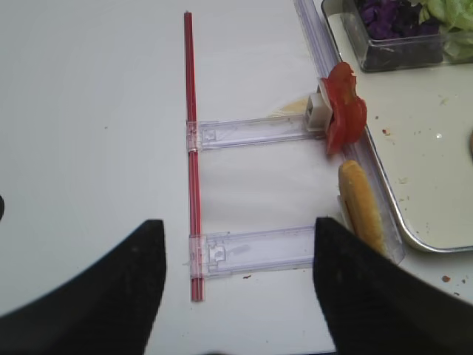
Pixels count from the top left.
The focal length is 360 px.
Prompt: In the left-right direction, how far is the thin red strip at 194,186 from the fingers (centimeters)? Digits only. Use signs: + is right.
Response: -4.3

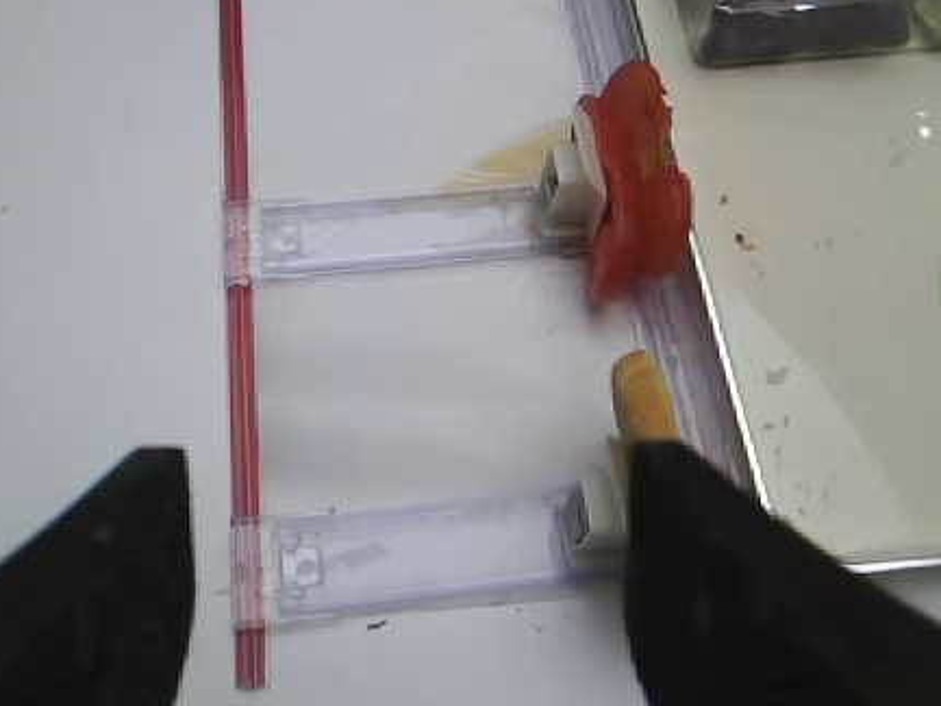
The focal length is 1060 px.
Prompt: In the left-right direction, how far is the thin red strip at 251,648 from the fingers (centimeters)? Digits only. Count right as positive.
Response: -5.3

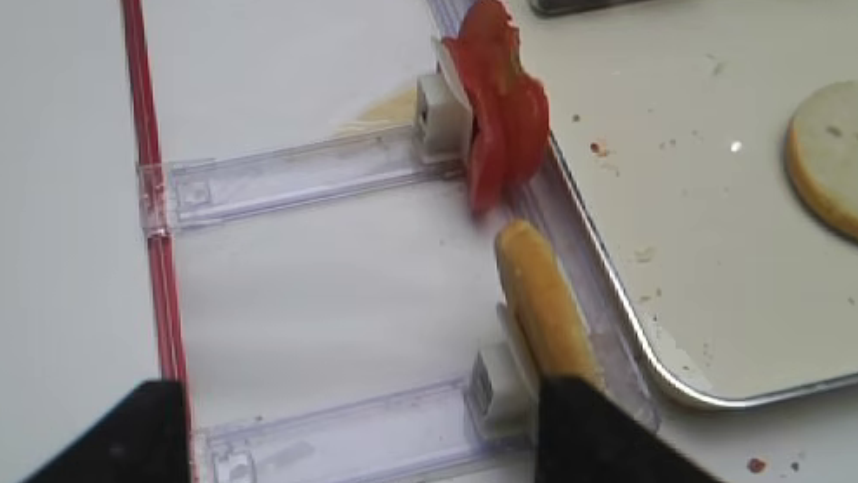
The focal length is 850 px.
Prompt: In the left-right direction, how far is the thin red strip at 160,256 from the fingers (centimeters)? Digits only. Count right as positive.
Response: -8.8

